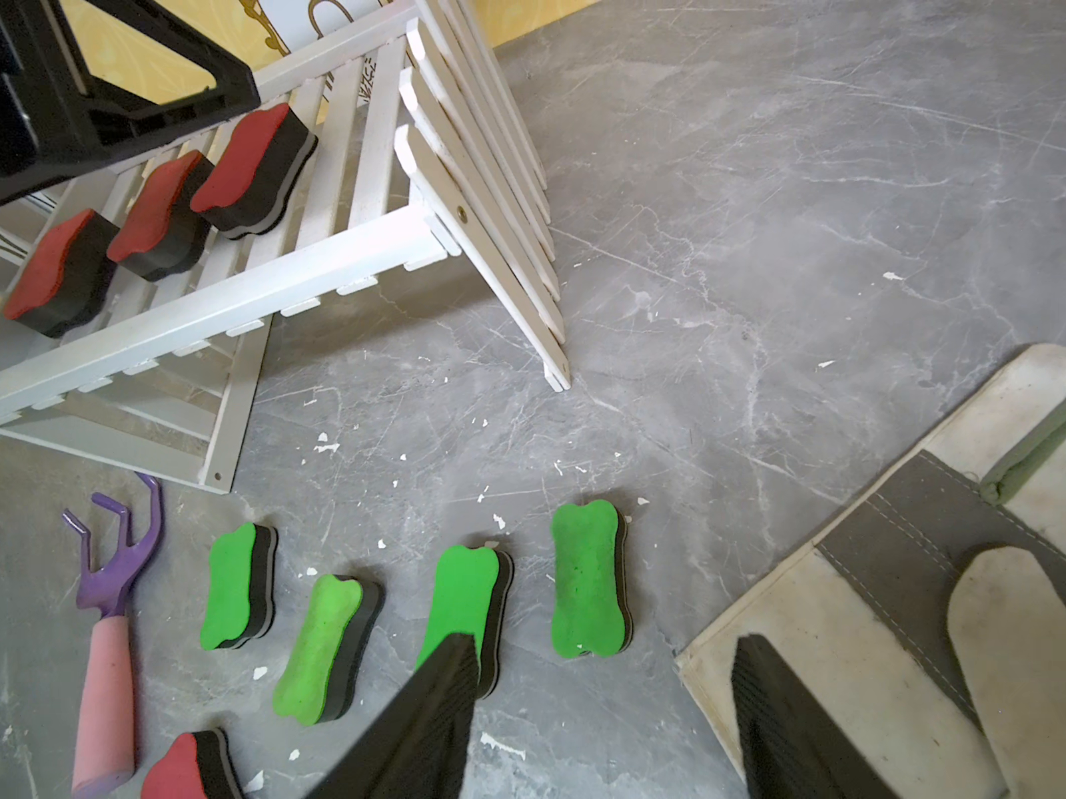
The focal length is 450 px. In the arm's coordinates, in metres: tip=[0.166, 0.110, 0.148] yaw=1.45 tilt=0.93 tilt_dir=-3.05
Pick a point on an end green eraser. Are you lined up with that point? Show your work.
End green eraser: pixel (242, 553)
Where the gripper would land, going straight down: (680, 643)
Error right in the picture ≈ -0.287 m
Error up in the picture ≈ 0.046 m
Picture right, in the arm's axes = (cos(yaw), sin(yaw)) = (cos(1.45), sin(1.45)) = (0.121, 0.993)
Picture up, in the arm's axes = (-sin(yaw), cos(yaw)) = (-0.993, 0.121)
Move = error right × picture right + error up × picture up = -0.287 × (0.121, 0.993) + 0.046 × (-0.993, 0.121) = (-0.080, -0.279) m
Target = tip + move = (0.166, 0.110) + (-0.080, -0.279) = (0.086, -0.169) m
Distance to move = √((-0.080)² + (-0.279)²) = 0.290 m
Lined up (within 0.02 m)? 0.290 ≥ 0.02, so no
